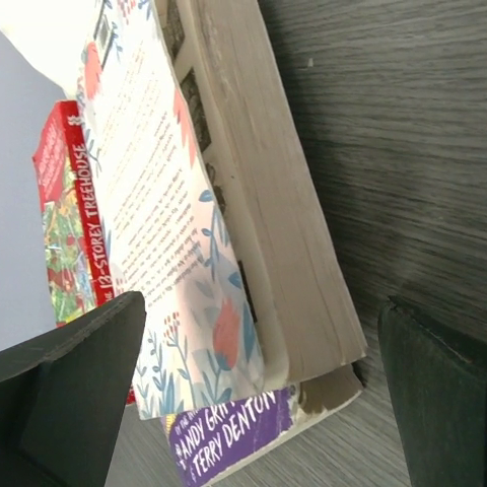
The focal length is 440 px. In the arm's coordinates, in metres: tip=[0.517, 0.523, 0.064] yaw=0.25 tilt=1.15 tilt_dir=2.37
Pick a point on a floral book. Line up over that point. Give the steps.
Floral book: at (220, 244)
Where the gripper would land: (258, 302)
Error right in the picture ≈ 0.009 m (measured in the arm's xy plane; from this camera angle, the point appears left of the landing spot)
Error up in the picture ≈ 0.019 m
Picture right, in the arm's axes = (cos(yaw), sin(yaw)) = (cos(0.25), sin(0.25)) = (0.969, 0.247)
Picture up, in the arm's axes = (-sin(yaw), cos(yaw)) = (-0.247, 0.969)
Move = error right × picture right + error up × picture up = 0.009 × (0.969, 0.247) + 0.019 × (-0.247, 0.969) = (0.004, 0.021) m
Goal = tip + move = (0.517, 0.523) + (0.004, 0.021) = (0.521, 0.544) m
Distance to move = √(0.004² + 0.021²) = 0.021 m
Lined up already (within 0.02 m)? 0.021 ≥ 0.02, so no
